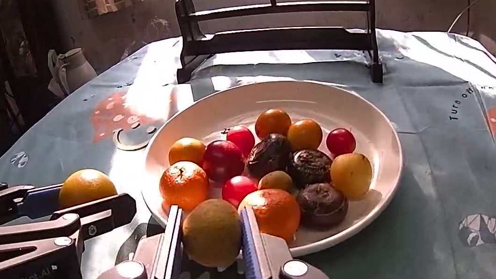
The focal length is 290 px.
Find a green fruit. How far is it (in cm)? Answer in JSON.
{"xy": [211, 232], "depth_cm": 10.4}
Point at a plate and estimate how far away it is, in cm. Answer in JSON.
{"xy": [385, 174], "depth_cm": 21.8}
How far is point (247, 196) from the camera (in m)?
0.206
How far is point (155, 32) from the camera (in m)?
1.135
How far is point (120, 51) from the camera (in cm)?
137.4
